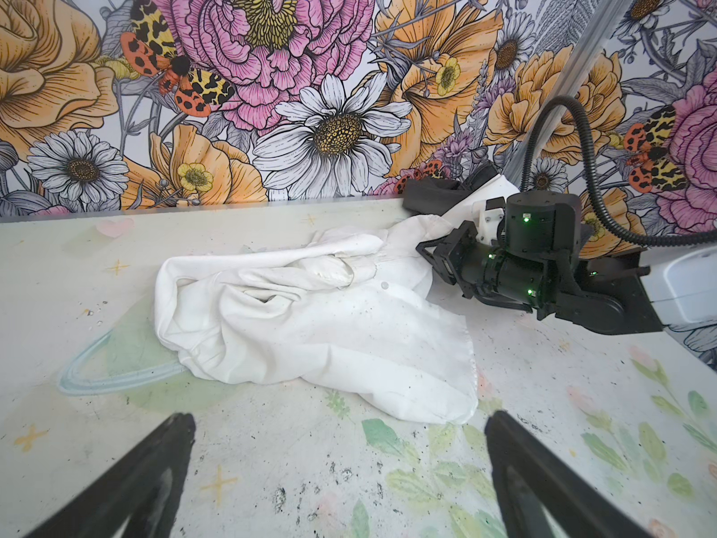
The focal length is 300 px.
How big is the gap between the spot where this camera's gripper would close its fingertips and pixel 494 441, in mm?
48

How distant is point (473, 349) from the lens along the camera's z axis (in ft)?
1.555

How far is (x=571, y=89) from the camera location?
750 millimetres

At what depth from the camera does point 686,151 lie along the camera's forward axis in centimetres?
60.4

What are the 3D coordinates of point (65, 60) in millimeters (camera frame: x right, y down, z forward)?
(-399, -265, 380)

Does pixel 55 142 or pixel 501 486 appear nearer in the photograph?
pixel 501 486

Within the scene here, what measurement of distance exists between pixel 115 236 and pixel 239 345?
0.300 meters

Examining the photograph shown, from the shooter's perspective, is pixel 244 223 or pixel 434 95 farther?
pixel 434 95

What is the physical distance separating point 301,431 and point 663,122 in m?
0.842

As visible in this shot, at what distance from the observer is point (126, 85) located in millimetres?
423

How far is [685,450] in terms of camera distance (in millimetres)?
441

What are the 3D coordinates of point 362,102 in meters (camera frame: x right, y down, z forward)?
(0.005, -0.306, 0.588)

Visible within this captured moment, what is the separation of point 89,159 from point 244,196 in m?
0.252

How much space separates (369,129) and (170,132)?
0.375 m

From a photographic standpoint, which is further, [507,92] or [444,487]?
[507,92]

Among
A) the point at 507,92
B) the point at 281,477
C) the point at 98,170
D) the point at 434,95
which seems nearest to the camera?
the point at 281,477

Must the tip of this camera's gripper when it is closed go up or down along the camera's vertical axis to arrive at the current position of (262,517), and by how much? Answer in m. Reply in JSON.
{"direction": "down", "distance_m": 0.168}

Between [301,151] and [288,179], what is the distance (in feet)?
0.202

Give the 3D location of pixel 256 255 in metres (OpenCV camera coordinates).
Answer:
(-0.138, -0.018, 0.400)

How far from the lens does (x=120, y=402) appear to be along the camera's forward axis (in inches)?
12.39

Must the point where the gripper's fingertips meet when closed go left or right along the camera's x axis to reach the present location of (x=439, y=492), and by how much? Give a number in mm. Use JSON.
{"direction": "right", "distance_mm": 91}

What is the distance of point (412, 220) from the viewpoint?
549 millimetres

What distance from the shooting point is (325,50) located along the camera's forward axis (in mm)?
504

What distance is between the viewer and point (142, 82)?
42.8cm

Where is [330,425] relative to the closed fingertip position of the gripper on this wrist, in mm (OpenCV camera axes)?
(-28, 119, 256)

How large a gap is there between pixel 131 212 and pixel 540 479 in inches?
25.65

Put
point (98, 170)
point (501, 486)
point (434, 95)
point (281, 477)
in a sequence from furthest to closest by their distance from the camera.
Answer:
point (434, 95), point (98, 170), point (281, 477), point (501, 486)
